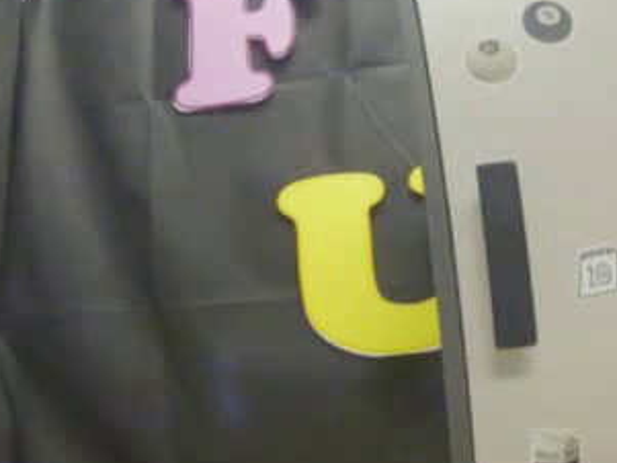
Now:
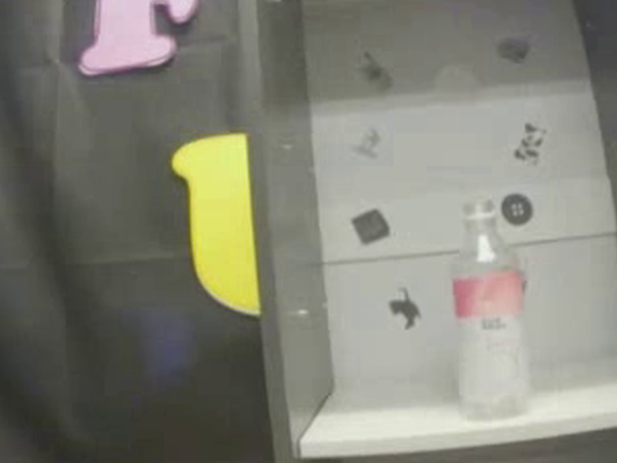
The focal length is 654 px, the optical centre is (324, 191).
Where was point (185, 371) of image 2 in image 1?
[293, 415]
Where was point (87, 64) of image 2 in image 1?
[181, 100]
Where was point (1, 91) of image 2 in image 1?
[89, 126]
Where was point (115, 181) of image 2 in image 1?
[214, 220]
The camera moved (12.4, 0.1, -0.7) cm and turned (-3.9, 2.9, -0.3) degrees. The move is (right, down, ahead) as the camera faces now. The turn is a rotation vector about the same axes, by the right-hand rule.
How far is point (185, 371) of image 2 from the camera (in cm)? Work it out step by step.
Match in image 1: (293, 415)
Lens distortion: too large to triangulate
Depth ≈ 97.1 cm
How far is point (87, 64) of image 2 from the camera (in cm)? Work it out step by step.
Match in image 1: (181, 100)
Lens distortion: too large to triangulate
Depth ≈ 112.3 cm
